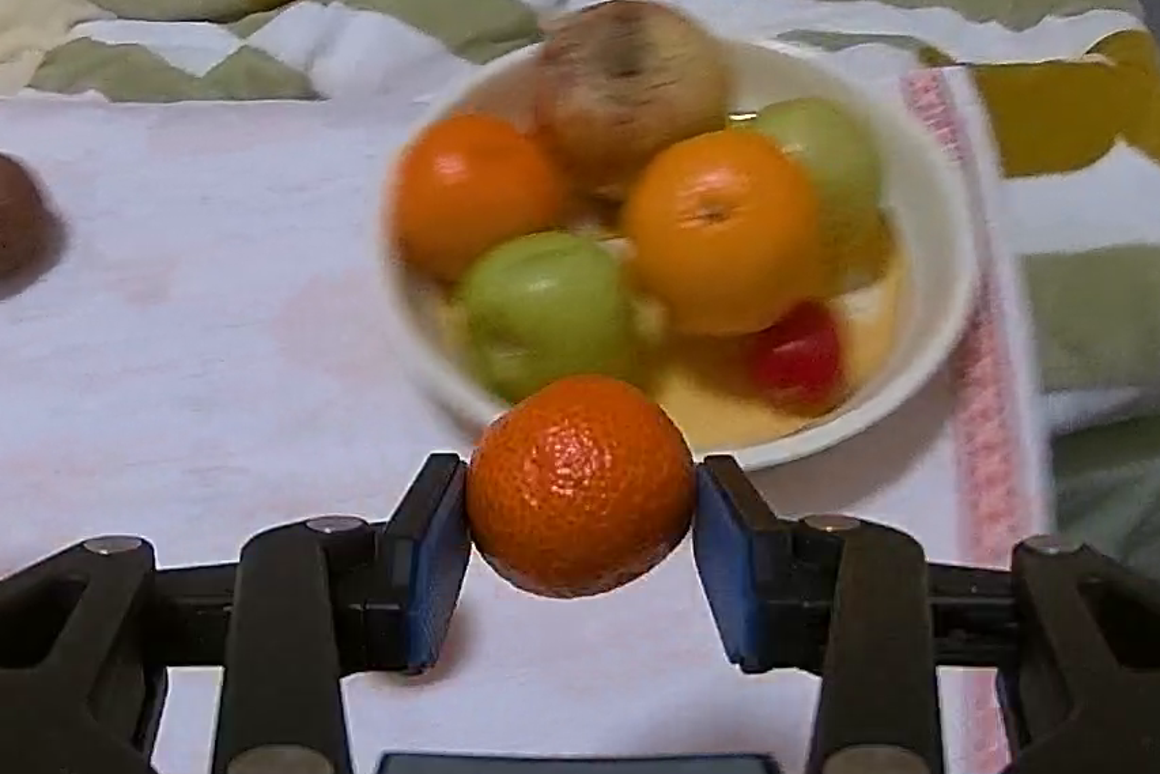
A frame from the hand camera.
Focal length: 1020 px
Pulling the small red fruit at (798, 355) to centre it in the picture: is the trailing edge its left or right side?
right
Is it untrue that the mandarin at (578, 479) is not left of the small red fruit at (798, 355)?
yes
Suppose a leash fixed at the camera lets a toy go as far as the mandarin at (578, 479) at most. Could the toy get to the small red fruit at (798, 355)?
no
Suppose a laser rangefinder on the camera measures both. Which reflection returns sooner, the small red fruit at (798, 355) or the mandarin at (578, 479)?
the mandarin
